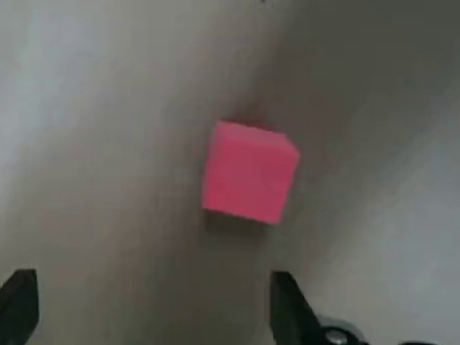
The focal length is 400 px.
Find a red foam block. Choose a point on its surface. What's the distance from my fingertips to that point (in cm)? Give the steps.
Where the fingertips would meet: pixel (156, 277), depth ≈ 15.6 cm
Red foam block: pixel (251, 162), depth ≈ 28.9 cm
Forward = object depth - fingertip depth = 28.9 - 15.6 = 13.3 cm
Right of the fingertips ≈ 6.2 cm
Down from the fingertips ≈ -4.0 cm
Distance = √(forward² + right² + down²) = √(13.3² + 6.2² + (-4.0)²) = 15.2 cm
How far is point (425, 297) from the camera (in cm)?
35.9
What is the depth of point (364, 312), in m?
0.37
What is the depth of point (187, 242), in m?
0.36
